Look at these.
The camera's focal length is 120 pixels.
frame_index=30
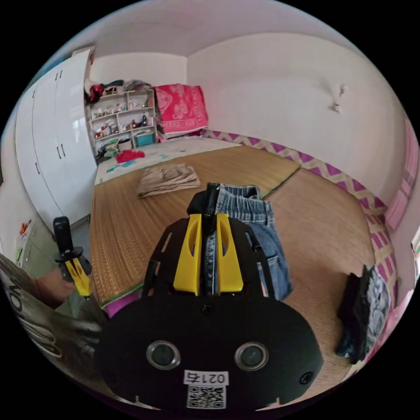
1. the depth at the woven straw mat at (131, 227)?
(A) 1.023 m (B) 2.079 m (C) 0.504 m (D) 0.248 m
C
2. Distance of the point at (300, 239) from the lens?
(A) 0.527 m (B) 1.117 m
A
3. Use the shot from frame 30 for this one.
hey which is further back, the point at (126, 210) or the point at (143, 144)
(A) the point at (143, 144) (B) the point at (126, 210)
A
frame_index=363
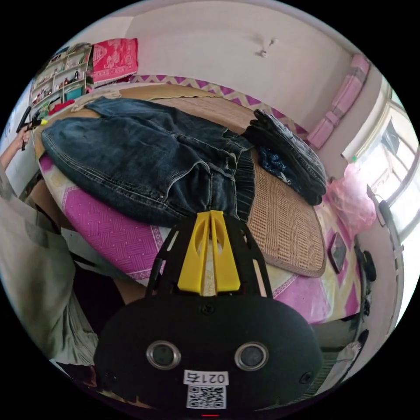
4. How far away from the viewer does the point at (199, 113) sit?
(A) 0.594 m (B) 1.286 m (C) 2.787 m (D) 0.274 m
A
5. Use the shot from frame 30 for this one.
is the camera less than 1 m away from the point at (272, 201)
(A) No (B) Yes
B
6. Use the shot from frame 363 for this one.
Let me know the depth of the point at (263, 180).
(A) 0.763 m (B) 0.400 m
B
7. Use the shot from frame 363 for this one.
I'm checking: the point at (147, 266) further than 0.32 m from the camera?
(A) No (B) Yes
A
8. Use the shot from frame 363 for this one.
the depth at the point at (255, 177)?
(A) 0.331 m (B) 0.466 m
A
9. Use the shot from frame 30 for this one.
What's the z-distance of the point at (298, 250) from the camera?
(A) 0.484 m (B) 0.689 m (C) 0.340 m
A
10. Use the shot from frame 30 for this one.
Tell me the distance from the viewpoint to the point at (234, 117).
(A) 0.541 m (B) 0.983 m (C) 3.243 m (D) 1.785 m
D
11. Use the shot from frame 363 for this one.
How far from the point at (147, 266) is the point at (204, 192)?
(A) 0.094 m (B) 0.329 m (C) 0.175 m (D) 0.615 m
C
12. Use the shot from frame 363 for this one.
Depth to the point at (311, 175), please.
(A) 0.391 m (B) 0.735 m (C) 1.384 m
A
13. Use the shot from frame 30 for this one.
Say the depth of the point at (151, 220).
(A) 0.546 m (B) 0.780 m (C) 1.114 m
A
